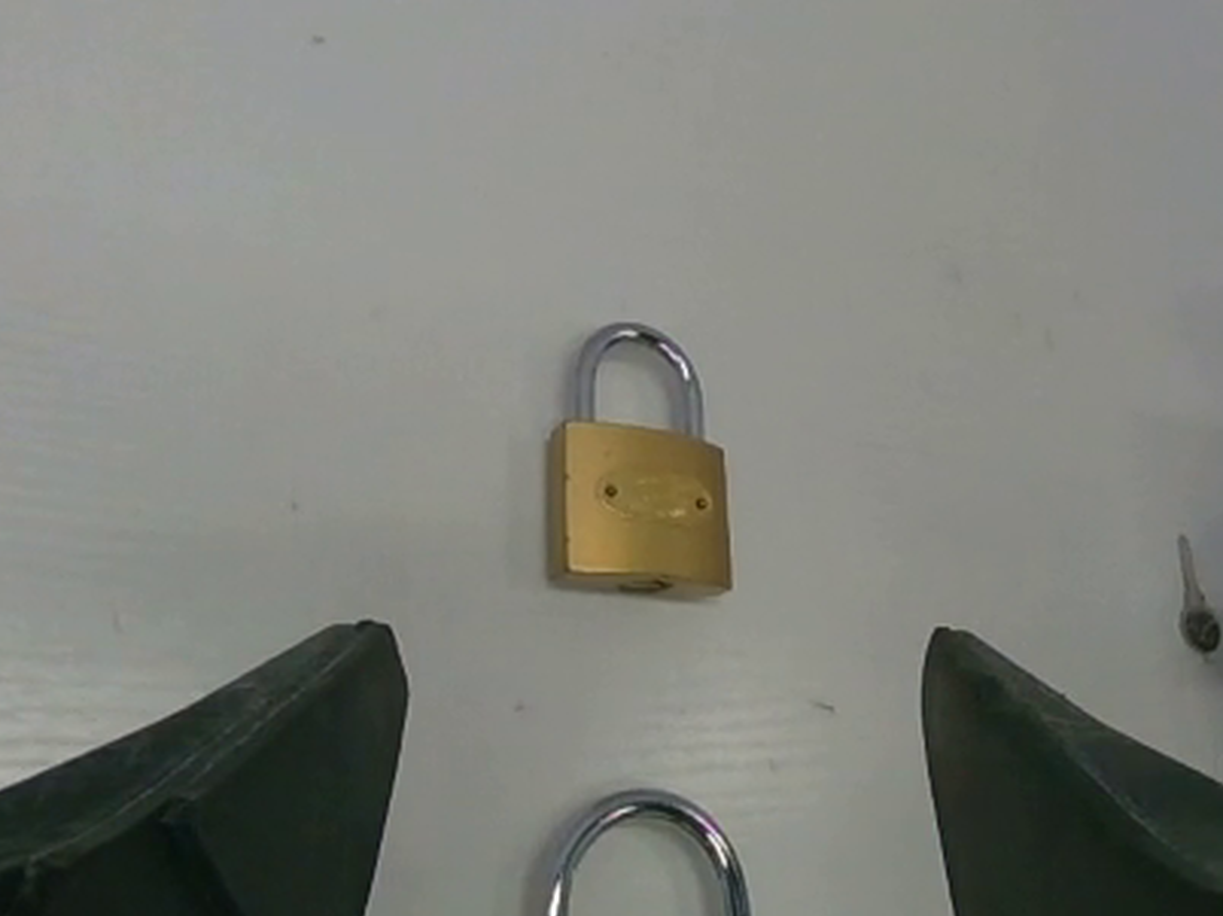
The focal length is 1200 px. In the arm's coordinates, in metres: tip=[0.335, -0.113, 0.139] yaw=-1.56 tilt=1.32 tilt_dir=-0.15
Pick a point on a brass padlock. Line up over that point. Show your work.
Brass padlock: at (637, 503)
Where the gripper would land: (347, 782)
Gap right in the image ~ 0.061 m
Gap up in the image ~ 0.073 m
Image right, in the arm's axes = (cos(yaw), sin(yaw)) = (cos(-1.56), sin(-1.56)) = (0.011, -1.000)
Image up, in the arm's axes = (-sin(yaw), cos(yaw)) = (1.000, 0.011)
Move = gap right * image right + gap up * image up = 0.061 * (0.011, -1.000) + 0.073 * (1.000, 0.011) = (0.074, -0.060) m
New position = tip + move = (0.335, -0.113) + (0.074, -0.060) = (0.409, -0.173) m
Length of the move = sqrt(0.074**2 + (-0.060)**2) = 0.095 m
Lined up before moving (within 0.02 m)? 0.095 >= 0.02, so no
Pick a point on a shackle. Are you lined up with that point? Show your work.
Shackle: at (670, 807)
Where the gripper would land: (347, 782)
Gap right in the image ~ 0.077 m
Gap up in the image ~ 0.000 m
Image right, in the arm's axes = (cos(yaw), sin(yaw)) = (cos(-1.56), sin(-1.56)) = (0.011, -1.000)
Image up, in the arm's axes = (-sin(yaw), cos(yaw)) = (1.000, 0.011)
Move = gap right * image right + gap up * image up = 0.077 * (0.011, -1.000) + 0.000 * (1.000, 0.011) = (0.001, -0.077) m
New position = tip + move = (0.335, -0.113) + (0.001, -0.077) = (0.336, -0.190) m
Length of the move = sqrt(0.001**2 + (-0.077)**2) = 0.077 m
Lined up (within 0.02 m)? 0.077 >= 0.02, so no
